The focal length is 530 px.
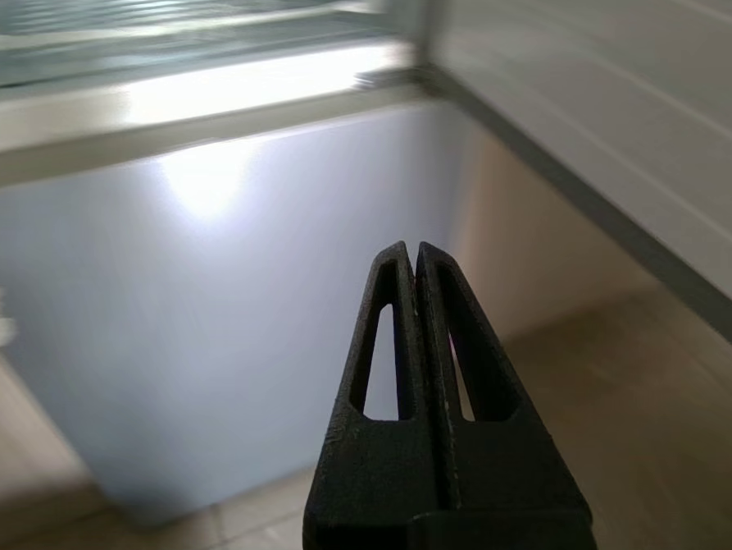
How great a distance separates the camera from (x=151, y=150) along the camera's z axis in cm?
54.4

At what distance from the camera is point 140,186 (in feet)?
1.787

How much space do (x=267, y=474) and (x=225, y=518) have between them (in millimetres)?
109

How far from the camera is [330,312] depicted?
31.24 inches

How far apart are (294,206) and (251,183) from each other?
6.5 cm

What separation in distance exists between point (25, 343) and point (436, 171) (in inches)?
21.12

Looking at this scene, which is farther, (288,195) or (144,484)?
(144,484)

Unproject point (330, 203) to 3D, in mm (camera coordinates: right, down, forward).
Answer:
(-44, -88, 659)

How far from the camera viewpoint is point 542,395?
118.2cm

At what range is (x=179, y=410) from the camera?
80.0 centimetres

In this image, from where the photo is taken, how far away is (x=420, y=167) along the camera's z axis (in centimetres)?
67.9

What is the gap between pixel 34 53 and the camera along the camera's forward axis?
20.43 inches

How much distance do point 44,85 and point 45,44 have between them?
0.042 metres

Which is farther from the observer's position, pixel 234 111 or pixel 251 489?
pixel 251 489

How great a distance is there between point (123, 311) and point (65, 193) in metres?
0.171

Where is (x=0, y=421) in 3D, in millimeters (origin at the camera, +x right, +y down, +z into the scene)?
(-546, 218, 789)

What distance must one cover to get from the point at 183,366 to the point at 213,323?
85 millimetres

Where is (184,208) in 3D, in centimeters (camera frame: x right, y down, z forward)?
(-19.9, -7.2, 58.1)

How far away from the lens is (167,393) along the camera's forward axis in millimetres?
764

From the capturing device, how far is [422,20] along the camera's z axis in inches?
24.15

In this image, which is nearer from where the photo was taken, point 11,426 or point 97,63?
point 97,63
